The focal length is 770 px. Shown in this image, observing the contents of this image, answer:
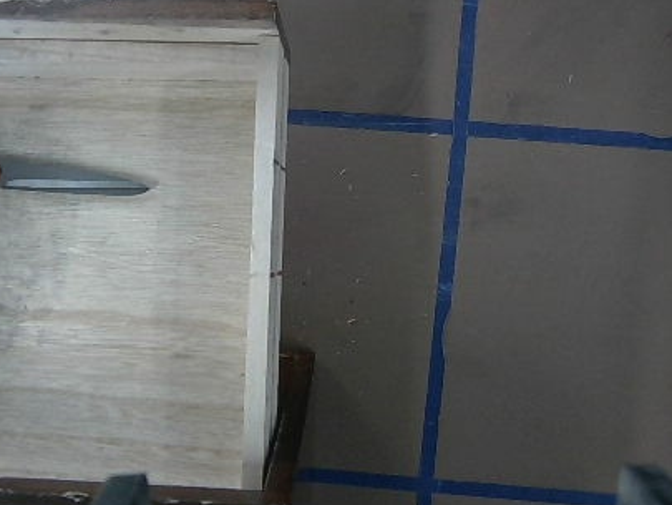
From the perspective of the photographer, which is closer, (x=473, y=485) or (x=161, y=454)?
(x=161, y=454)

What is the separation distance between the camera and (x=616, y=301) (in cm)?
50.2

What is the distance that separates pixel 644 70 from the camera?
18.86 inches

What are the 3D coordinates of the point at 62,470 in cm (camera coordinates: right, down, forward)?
(-13.7, 10.9, 39.0)

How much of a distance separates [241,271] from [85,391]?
9.9 cm

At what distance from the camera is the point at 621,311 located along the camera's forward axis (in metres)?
0.503

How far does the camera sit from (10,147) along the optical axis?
38.9 cm

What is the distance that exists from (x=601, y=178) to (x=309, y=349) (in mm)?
217

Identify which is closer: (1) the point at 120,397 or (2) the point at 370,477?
(1) the point at 120,397

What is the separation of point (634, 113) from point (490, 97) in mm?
91

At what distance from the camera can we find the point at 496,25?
1.564 ft

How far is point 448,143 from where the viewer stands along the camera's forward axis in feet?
1.603

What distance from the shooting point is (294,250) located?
50.1cm

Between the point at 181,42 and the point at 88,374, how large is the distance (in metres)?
0.171

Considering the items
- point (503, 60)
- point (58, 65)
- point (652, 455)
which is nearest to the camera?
point (58, 65)

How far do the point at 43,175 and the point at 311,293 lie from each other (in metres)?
0.189

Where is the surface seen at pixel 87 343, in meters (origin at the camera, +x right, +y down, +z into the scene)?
(-0.125, 0.045, 0.388)

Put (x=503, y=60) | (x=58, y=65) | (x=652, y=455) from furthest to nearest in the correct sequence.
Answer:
1. (x=652, y=455)
2. (x=503, y=60)
3. (x=58, y=65)

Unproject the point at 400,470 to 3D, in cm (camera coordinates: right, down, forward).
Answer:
(4.3, 14.5, 52.2)

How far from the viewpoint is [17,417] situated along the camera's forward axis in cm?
39.0

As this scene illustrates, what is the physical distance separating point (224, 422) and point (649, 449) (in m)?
0.295

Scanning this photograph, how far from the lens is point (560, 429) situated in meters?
0.516
